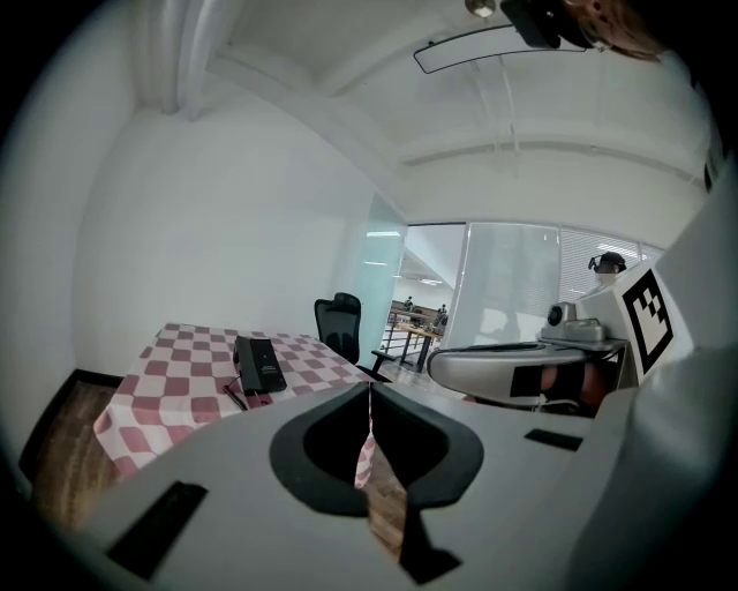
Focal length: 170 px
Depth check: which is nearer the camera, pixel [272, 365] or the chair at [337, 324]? pixel [272, 365]
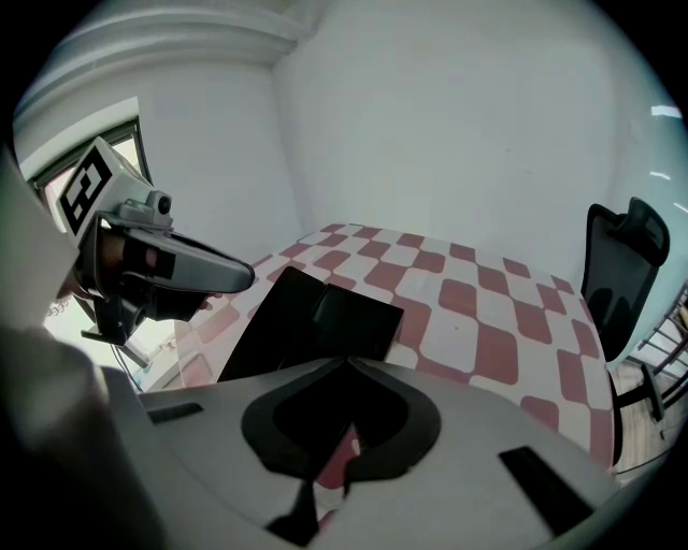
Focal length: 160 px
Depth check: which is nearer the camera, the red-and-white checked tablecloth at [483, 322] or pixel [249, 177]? the red-and-white checked tablecloth at [483, 322]
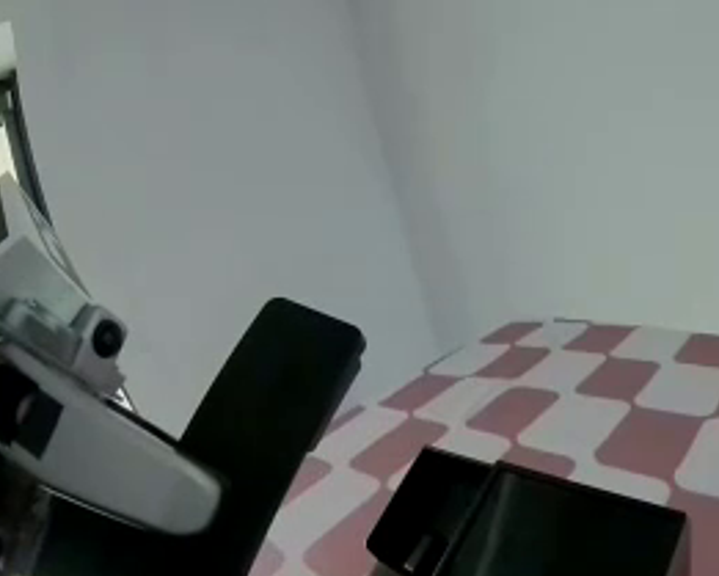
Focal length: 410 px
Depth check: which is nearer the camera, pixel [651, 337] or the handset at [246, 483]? the handset at [246, 483]
